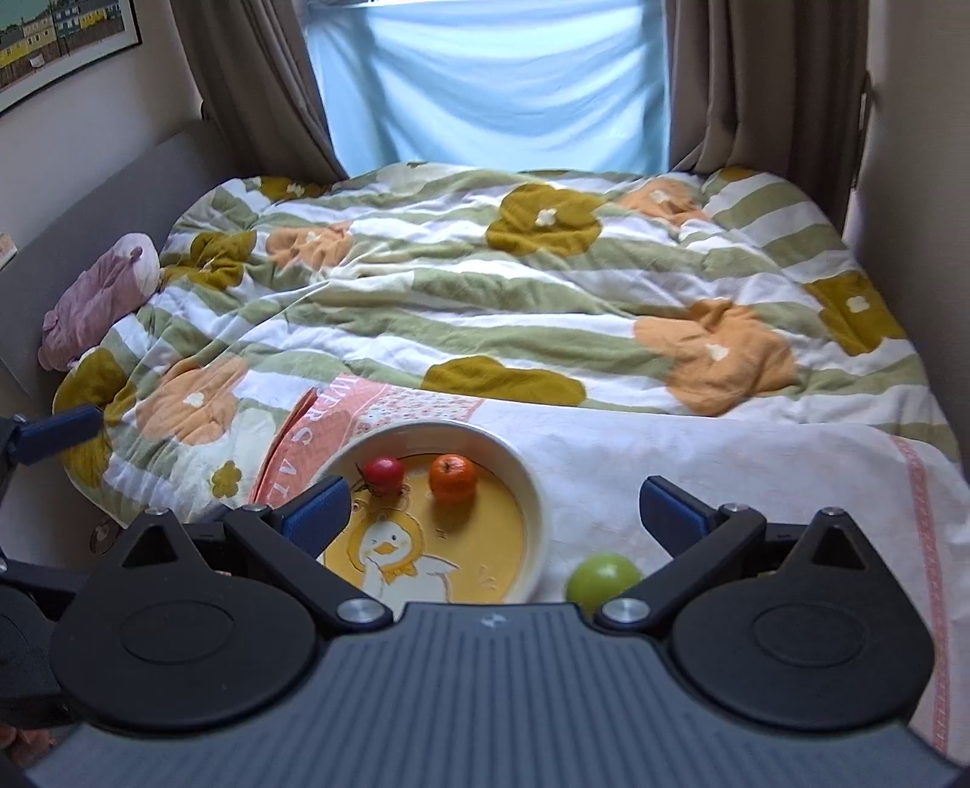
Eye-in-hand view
closer: the green apple at (602, 579) or the small orange at (452, 477)	green apple
width across the small red fruit at (384, 470) (m)	0.034
depth at the small red fruit at (384, 470) (m)	0.352
